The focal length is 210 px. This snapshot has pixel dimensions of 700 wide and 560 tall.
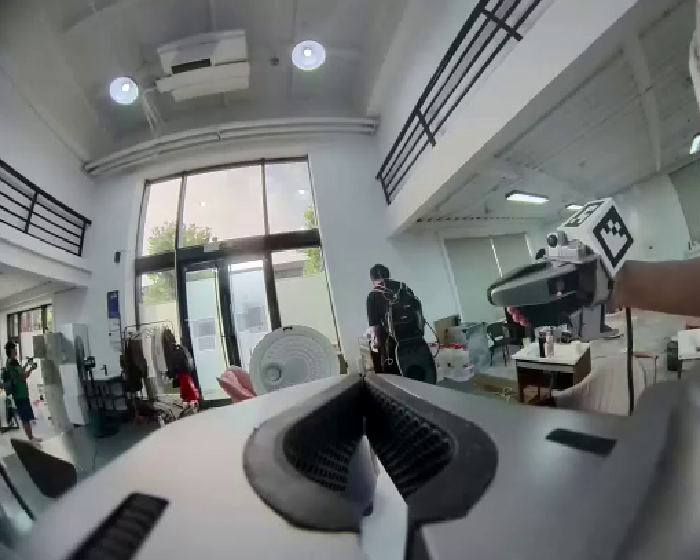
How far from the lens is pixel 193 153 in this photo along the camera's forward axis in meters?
3.076

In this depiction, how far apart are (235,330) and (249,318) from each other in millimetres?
302

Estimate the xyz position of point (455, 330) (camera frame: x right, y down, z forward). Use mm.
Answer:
(1814, 892, 3271)

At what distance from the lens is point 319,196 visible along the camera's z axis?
11.744ft

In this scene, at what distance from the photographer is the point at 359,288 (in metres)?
3.391

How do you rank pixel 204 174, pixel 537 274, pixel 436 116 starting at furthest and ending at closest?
pixel 204 174 > pixel 436 116 > pixel 537 274

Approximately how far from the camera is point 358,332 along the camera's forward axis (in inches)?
127.39

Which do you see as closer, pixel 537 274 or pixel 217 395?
pixel 537 274

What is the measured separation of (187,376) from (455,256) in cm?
511.1

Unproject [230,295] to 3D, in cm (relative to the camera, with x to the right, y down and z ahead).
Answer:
(-196.6, 25.8, 316.9)

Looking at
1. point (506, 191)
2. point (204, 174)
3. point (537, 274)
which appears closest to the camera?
point (537, 274)

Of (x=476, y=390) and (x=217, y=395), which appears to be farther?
(x=217, y=395)

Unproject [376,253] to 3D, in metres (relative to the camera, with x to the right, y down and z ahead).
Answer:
(0.452, -0.456, 3.555)

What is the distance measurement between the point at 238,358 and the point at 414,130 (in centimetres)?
436.7

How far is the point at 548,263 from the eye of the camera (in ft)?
0.624

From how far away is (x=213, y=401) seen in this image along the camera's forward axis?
2.796 m

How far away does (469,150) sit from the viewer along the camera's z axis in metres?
1.594

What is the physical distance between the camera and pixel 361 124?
3659mm

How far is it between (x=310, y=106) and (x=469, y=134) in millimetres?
3645

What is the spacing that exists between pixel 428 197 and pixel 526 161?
1538 mm

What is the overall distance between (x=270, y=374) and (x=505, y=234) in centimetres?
586.3

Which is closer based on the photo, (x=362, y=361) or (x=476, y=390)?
(x=476, y=390)

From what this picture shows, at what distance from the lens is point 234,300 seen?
10.475ft
